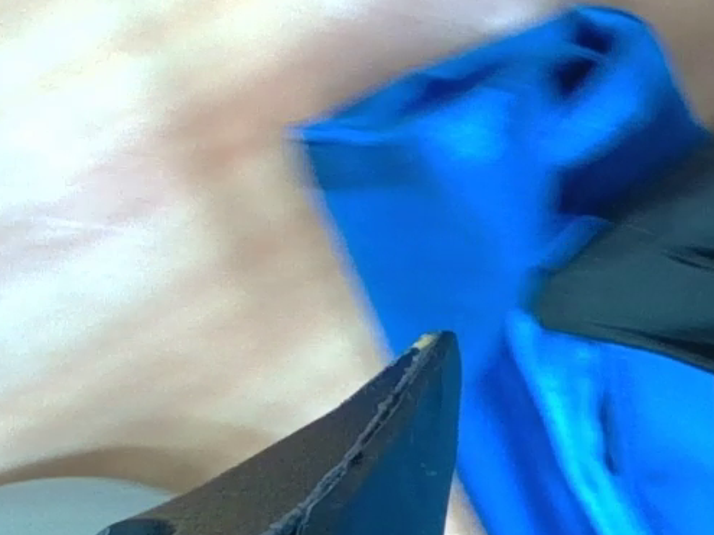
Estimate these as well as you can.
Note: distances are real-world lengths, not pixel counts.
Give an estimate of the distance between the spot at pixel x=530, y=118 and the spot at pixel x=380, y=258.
About 4.4 centimetres.
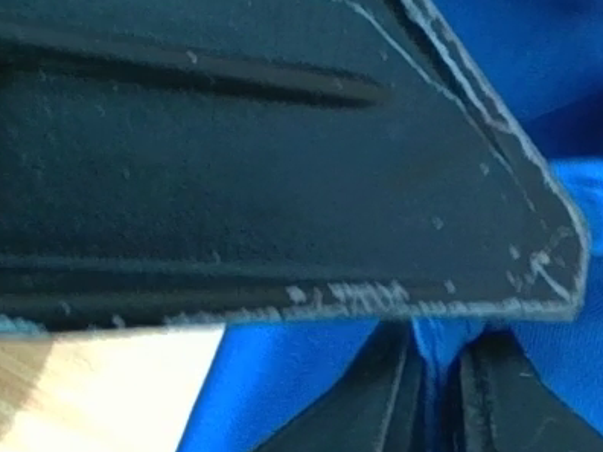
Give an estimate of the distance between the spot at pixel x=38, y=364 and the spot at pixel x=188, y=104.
About 13.4 centimetres.
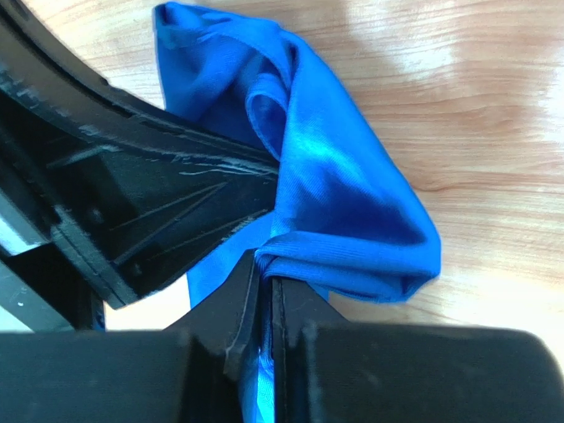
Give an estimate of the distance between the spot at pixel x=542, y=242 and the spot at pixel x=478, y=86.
About 5.9 centimetres.
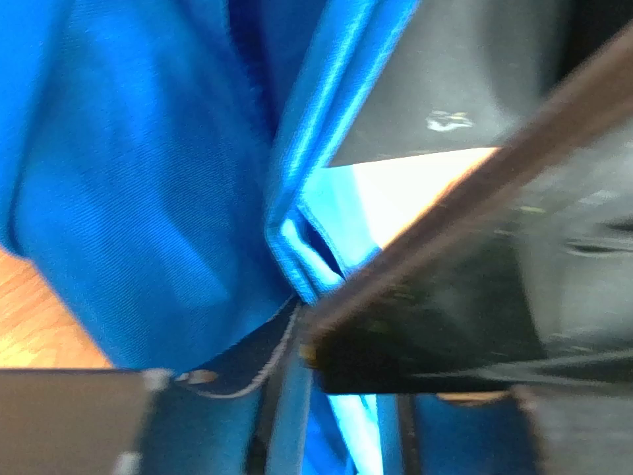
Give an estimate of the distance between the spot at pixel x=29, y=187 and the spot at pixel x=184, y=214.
About 3.4 centimetres.
